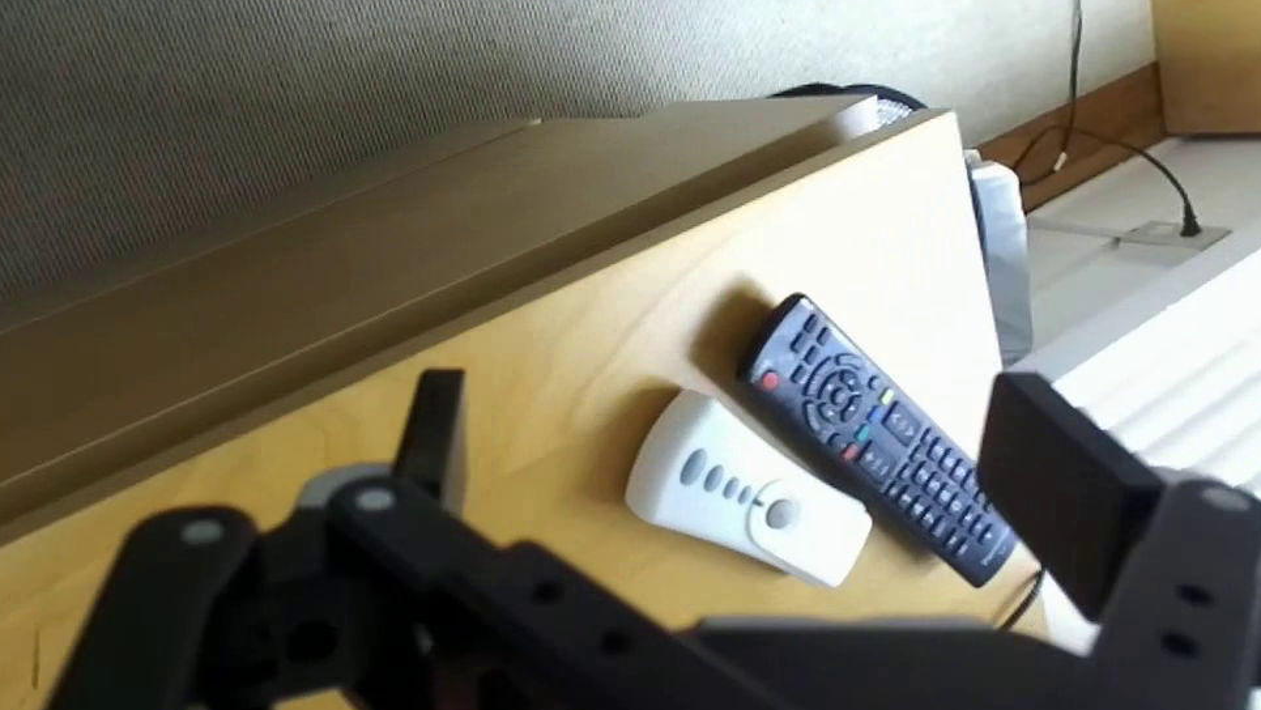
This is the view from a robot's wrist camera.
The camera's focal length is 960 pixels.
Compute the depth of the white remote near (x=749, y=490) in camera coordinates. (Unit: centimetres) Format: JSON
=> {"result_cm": 41.7}
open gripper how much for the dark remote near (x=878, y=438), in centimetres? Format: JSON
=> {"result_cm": 5.5}
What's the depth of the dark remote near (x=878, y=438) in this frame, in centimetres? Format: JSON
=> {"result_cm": 45.2}
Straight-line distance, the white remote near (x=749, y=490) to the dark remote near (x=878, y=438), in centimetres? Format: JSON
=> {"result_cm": 7.9}
